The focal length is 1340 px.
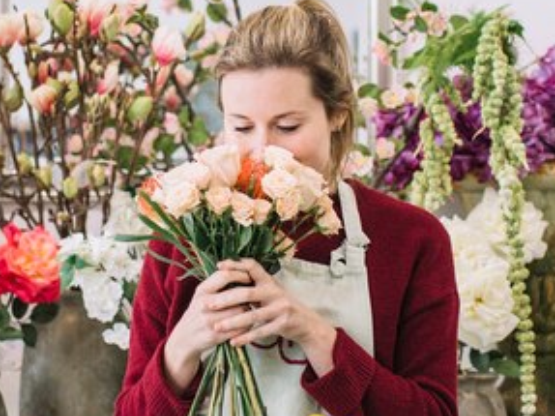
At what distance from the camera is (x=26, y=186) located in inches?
103

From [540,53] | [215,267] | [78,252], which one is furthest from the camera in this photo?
[540,53]

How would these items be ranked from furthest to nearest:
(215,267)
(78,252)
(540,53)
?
(540,53) > (78,252) > (215,267)

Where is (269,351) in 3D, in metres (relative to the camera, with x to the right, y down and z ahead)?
(-0.01, 0.19, 1.78)

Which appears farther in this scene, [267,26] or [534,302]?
[534,302]

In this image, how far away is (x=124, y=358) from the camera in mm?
2477

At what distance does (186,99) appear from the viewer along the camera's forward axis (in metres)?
2.60

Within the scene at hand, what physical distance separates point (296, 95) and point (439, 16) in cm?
91

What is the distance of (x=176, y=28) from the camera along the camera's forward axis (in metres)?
2.65

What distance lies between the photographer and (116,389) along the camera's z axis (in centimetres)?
245

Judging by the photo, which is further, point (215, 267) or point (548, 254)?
point (548, 254)

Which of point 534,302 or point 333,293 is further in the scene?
point 534,302

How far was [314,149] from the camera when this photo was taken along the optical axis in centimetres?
173

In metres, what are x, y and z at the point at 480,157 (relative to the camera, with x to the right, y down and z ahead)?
(0.37, -0.09, 2.47)

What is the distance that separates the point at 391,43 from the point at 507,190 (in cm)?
59

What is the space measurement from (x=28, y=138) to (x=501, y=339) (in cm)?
98

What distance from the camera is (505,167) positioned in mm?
2137

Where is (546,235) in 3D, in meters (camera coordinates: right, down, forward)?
(0.49, 0.05, 2.49)

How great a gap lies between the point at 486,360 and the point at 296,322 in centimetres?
83

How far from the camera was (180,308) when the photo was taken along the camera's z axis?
1790mm

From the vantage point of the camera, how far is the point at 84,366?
2.43 m

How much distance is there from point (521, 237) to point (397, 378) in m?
0.58

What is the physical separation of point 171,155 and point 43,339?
0.44 meters
